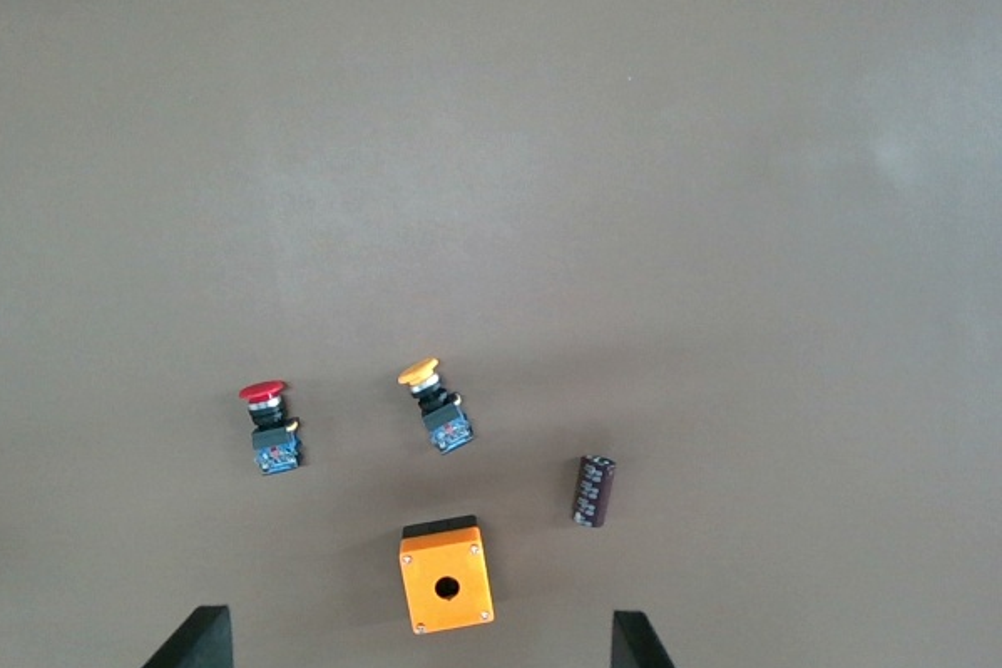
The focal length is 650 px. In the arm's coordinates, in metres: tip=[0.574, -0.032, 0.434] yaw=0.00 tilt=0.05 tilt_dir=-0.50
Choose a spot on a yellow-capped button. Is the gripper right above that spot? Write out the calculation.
Yellow-capped button: pixel (437, 404)
Spot straight below the gripper: (431, 391)
Gap right in the picture ≈ 0.005 m
Gap up in the picture ≈ -0.012 m
Picture right, in the arm's axes = (cos(yaw), sin(yaw)) = (cos(0.00), sin(0.00)) = (1.000, 0.000)
Picture up, in the arm's axes = (-sin(yaw), cos(yaw)) = (0.000, 1.000)
Move = gap right × picture right + gap up × picture up = 0.005 × (1.000, 0.000) + (-0.012) × (0.000, 1.000) = (0.005, -0.012) m
New position = tip + move = (0.574, -0.032) + (0.005, -0.012) = (0.579, -0.044) m
Distance to move = √(0.005² + (-0.012)²) = 0.013 m
Lined up (within 0.02 m)? 0.013 < 0.02, so yes
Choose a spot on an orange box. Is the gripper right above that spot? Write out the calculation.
Orange box: pixel (445, 578)
Spot straight below the gripper: (431, 391)
Gap right in the picture ≈ 0.010 m
Gap up in the picture ≈ -0.164 m
Picture right, in the arm's axes = (cos(yaw), sin(yaw)) = (cos(0.00), sin(0.00)) = (1.000, 0.000)
Picture up, in the arm's axes = (-sin(yaw), cos(yaw)) = (0.000, 1.000)
Move = gap right × picture right + gap up × picture up = 0.010 × (1.000, 0.000) + (-0.164) × (0.000, 1.000) = (0.010, -0.164) m
New position = tip + move = (0.574, -0.032) + (0.010, -0.164) = (0.584, -0.196) m
Distance to move = √(0.010² + (-0.164)²) = 0.164 m
Lined up (within 0.02 m)? 0.164 ≥ 0.02, so no
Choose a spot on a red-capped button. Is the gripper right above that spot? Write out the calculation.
Red-capped button: pixel (266, 426)
Spot straight below the gripper: (431, 391)
Gap right in the picture ≈ -0.146 m
Gap up in the picture ≈ -0.028 m
Picture right, in the arm's axes = (cos(yaw), sin(yaw)) = (cos(0.00), sin(0.00)) = (1.000, 0.000)
Picture up, in the arm's axes = (-sin(yaw), cos(yaw)) = (0.000, 1.000)
Move = gap right × picture right + gap up × picture up = -0.146 × (1.000, 0.000) + (-0.028) × (0.000, 1.000) = (-0.146, -0.028) m
New position = tip + move = (0.574, -0.032) + (-0.146, -0.028) = (0.428, -0.060) m
Distance to move = √((-0.146)² + (-0.028)²) = 0.149 m
Lined up (within 0.02 m)? 0.149 ≥ 0.02, so no
